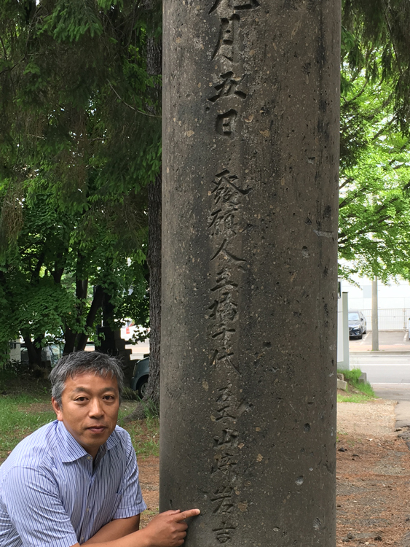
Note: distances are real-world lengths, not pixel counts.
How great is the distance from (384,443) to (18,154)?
5736mm

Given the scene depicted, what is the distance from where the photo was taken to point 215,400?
2.86m

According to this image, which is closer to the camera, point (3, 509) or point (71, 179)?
point (3, 509)

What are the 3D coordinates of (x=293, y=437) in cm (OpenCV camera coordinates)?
(31, 57, 286)

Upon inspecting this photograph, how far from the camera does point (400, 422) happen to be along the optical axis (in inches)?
481

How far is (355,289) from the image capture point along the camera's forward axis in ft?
168

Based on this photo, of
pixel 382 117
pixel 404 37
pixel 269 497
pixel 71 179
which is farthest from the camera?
pixel 382 117

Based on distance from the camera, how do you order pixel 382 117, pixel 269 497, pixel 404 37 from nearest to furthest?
1. pixel 269 497
2. pixel 404 37
3. pixel 382 117

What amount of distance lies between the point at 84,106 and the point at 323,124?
623cm

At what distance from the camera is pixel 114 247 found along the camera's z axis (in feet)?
43.1

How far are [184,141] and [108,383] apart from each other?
92 centimetres

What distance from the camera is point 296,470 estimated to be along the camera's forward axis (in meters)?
2.86

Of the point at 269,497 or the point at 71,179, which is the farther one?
the point at 71,179

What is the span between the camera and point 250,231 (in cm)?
286

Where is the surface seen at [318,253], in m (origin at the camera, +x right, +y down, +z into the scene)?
(0.40, -0.07, 2.93)

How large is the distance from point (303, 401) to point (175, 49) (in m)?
1.35

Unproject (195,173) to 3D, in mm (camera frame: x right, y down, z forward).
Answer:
(-33, -355, 2933)

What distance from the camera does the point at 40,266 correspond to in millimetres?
18522

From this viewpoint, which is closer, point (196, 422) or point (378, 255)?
point (196, 422)

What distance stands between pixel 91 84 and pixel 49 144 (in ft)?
3.31

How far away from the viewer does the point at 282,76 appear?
2.87m

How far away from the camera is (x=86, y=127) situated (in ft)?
33.8

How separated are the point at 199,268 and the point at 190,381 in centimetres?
40
